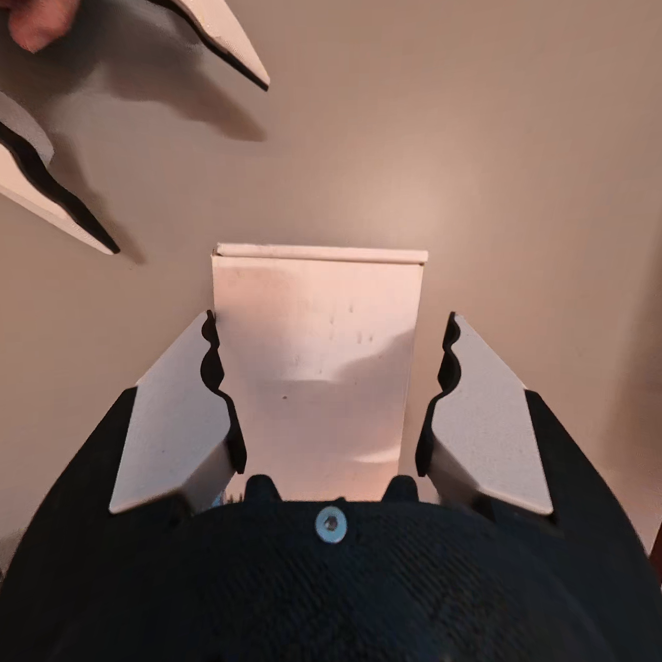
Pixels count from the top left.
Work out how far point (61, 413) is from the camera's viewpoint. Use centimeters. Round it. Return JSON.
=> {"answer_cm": 21}
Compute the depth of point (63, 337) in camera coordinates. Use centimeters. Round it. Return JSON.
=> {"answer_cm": 20}
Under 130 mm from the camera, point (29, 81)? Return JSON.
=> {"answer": false}
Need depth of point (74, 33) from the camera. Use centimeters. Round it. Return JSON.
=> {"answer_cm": 16}
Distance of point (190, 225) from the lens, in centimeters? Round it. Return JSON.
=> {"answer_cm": 18}
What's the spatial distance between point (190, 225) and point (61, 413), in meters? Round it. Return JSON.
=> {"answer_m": 0.18}
